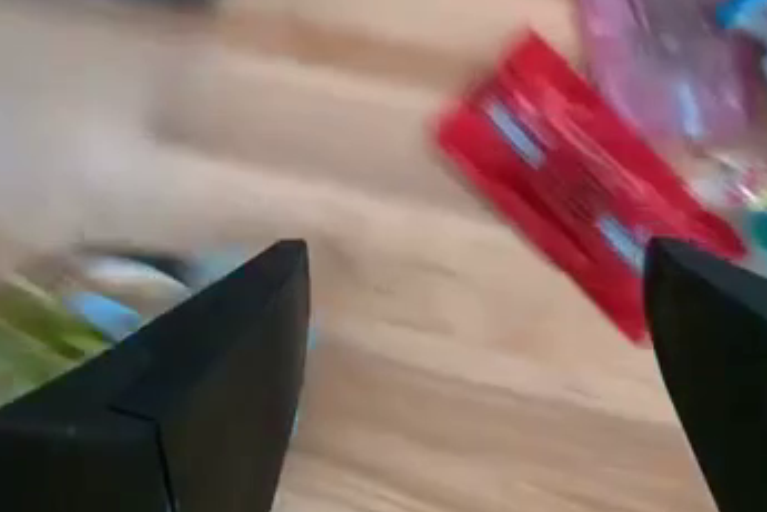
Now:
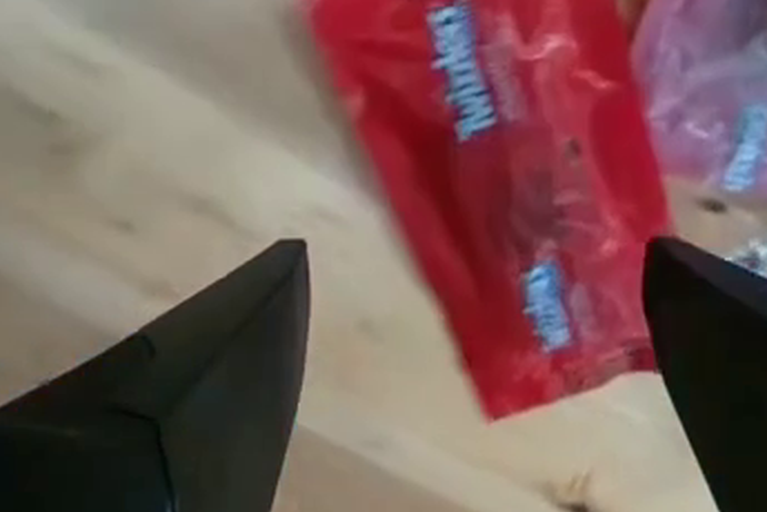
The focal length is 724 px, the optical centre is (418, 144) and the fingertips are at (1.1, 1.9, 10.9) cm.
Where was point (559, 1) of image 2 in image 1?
[545, 83]
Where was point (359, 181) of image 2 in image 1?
[492, 216]
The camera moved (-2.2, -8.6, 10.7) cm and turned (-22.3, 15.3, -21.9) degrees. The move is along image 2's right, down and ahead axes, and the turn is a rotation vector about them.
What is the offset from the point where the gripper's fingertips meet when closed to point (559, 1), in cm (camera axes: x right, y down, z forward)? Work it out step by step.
In image 1: (545, 83)
Lens distortion: small
With the camera's turn undone = (545, 83) rotated by (22.3, -15.3, 21.9) degrees = (428, -196)
Disparity in y = -196 - 1 = -197 px
Pixels from centre = -196 - 144 = -340 px
Depth = (focal length · move down - pixels from centre · move ahead) / disparity = (724 · (-8.6) - (-340) · 10.7) / (-197) = (-6226.4 - (-3638)) / (-197) = -2588.4 / (-197) = 13.1 cm
Right of the camera = (x - centre x) · depth / focal length = (559 - 418) · 13.1 / 724 = 2.6 cm
Down from the camera = (y - centre y) · depth / focal length = (1 - 144) · 13.1 / 724 = -2.6 cm
Offset = (right, down, depth) - fingertips = (2.6, -2.6, 13.1) - (1.1, 1.9, 10.9) = (1.5, -4.5, 2.2) cm
Would the fingertips close on that exact spot? no
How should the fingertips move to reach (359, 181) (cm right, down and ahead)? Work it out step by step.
In image 1: (492, 216)
Lens distortion: small
With the camera's turn undone = (492, 216) rotated by (22.3, -15.3, 21.9) degrees = (321, -82)
Disparity in y = -82 - 181 = -263 px
Pixels from centre = -82 - 144 = -226 px
Depth = (focal length · move down - pixels from centre · move ahead) / disparity = (724 · (-8.6) - (-226) · 10.7) / (-263) = (-6226.4 - (-2418.2)) / (-263) = -3808.2 / (-263) = 14.5 cm
Right of the camera = (x - centre x) · depth / focal length = (359 - 418) · 14.5 / 724 = -1.2 cm
Down from the camera = (y - centre y) · depth / focal length = (181 - 144) · 14.5 / 724 = 0.7 cm
Offset = (right, down, depth) - fingertips = (-1.2, 0.7, 14.5) - (1.1, 1.9, 10.9) = (-2.3, -1.2, 3.6) cm
Would the fingertips close on that exact spot? no
